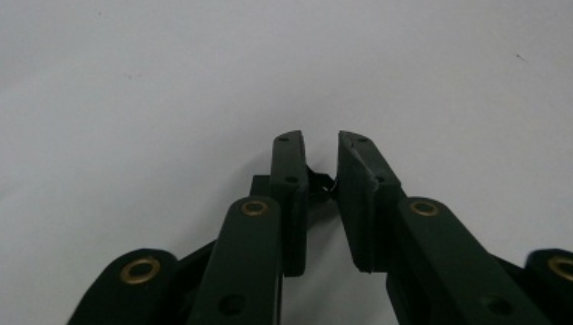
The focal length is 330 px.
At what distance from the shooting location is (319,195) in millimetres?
99

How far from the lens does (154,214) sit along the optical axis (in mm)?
108

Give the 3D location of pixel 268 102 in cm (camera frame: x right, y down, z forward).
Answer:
(-0.7, -2.4, 12.9)

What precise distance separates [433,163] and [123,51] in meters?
0.132

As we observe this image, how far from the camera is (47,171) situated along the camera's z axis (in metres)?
0.112

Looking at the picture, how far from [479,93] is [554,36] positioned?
0.207ft

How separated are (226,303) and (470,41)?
16.1 cm

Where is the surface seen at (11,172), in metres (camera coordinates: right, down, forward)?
(-0.092, 0.003, 0.111)

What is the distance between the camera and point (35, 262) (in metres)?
0.099

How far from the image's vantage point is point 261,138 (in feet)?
0.400

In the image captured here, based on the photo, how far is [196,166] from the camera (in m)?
0.115

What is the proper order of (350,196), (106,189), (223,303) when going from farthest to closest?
(106,189)
(350,196)
(223,303)

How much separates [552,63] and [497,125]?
0.174 ft

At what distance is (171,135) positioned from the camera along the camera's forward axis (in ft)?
0.394

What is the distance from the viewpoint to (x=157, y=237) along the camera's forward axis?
0.104 metres

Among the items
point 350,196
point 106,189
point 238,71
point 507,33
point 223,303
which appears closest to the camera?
point 223,303

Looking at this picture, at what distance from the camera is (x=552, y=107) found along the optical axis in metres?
0.137

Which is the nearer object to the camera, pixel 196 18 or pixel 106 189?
pixel 106 189

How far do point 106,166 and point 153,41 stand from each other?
59 mm

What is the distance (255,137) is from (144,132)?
40 millimetres

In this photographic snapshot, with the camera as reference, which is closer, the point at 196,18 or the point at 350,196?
the point at 350,196

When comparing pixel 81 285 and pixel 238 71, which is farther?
pixel 238 71

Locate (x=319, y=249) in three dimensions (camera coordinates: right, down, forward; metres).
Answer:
(0.011, 0.028, 0.106)
